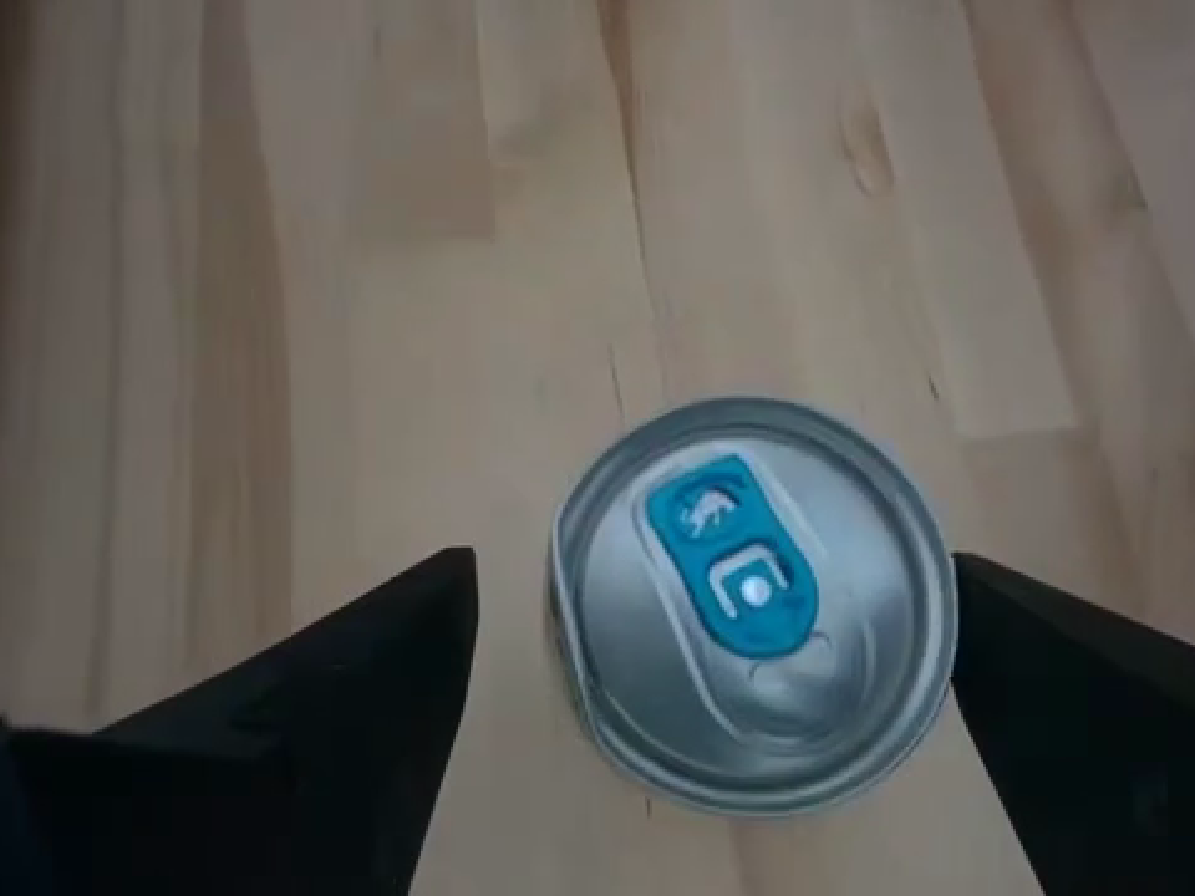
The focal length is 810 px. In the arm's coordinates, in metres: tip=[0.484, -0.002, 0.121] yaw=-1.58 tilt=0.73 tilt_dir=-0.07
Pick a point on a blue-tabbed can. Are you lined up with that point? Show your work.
Blue-tabbed can: pixel (753, 601)
Where the gripper would land if it went straight down: (729, 595)
Offset right in the picture: about 0.001 m
Offset up in the picture: about -0.003 m
Picture right, in the arm's axes = (cos(yaw), sin(yaw)) = (cos(-1.58), sin(-1.58)) = (-0.009, -1.000)
Picture up, in the arm's axes = (-sin(yaw), cos(yaw)) = (1.000, -0.009)
Move = offset right * picture right + offset up * picture up = 0.001 * (-0.009, -1.000) + (-0.003) * (1.000, -0.009) = (-0.003, -0.001) m
Target = tip + move = (0.484, -0.002) + (-0.003, -0.001) = (0.481, -0.003) m
Distance to move = sqrt((-0.003)^2 + (-0.001)^2) = 0.003 m
Lined up (within 0.02 m)? 0.003 < 0.02, so yes
